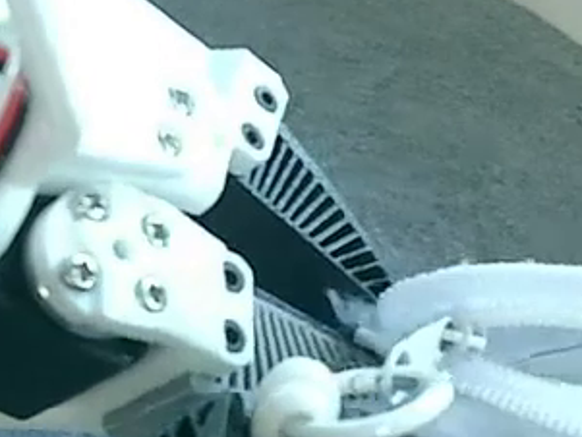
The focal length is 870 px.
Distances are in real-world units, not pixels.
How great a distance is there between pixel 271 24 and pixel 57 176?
0.442 metres

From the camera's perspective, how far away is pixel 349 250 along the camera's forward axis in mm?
178

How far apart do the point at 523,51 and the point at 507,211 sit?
0.161 m

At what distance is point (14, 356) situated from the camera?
0.127 metres

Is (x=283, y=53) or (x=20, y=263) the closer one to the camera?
(x=20, y=263)

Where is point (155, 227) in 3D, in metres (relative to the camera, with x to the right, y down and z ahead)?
(-0.020, 0.001, 0.130)

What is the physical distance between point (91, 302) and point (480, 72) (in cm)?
44.9

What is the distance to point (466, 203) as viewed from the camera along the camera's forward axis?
0.438 metres

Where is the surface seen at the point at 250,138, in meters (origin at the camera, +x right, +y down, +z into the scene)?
(-0.007, -0.015, 0.161)

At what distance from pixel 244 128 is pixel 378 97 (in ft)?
1.144

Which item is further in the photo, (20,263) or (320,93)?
(320,93)

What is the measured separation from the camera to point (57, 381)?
0.131 m

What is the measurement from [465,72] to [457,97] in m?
0.029

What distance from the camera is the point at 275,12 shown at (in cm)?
55.4

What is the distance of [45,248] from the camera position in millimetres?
115

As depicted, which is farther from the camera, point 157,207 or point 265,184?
point 265,184

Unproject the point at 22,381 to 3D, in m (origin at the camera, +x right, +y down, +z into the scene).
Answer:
(-0.040, 0.025, 0.132)

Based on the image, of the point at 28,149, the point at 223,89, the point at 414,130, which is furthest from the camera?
the point at 414,130

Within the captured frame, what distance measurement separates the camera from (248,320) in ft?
0.449

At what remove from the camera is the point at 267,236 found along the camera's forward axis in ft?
0.545

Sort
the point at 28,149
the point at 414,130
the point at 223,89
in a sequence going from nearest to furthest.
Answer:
the point at 28,149, the point at 223,89, the point at 414,130

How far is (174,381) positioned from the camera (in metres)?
0.132
